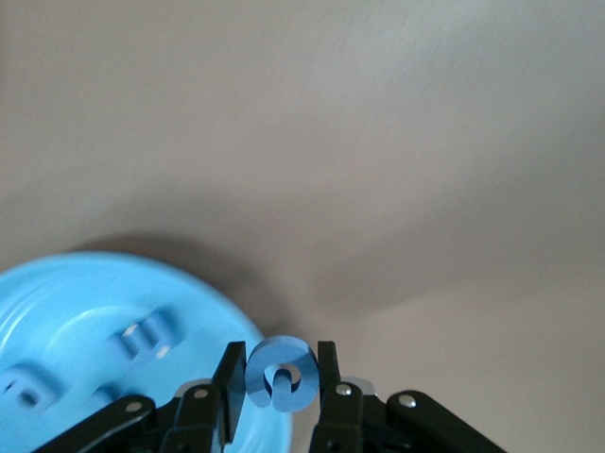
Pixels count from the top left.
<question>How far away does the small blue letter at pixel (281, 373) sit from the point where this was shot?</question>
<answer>about 15.1 centimetres</answer>
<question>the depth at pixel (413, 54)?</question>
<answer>about 18.5 centimetres</answer>
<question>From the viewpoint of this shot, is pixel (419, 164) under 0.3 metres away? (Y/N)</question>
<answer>Y</answer>
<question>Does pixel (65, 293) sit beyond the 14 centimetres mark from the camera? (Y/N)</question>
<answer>Y</answer>
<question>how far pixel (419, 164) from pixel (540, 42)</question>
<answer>about 8.5 centimetres</answer>
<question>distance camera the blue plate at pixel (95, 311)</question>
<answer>about 20.8 centimetres</answer>
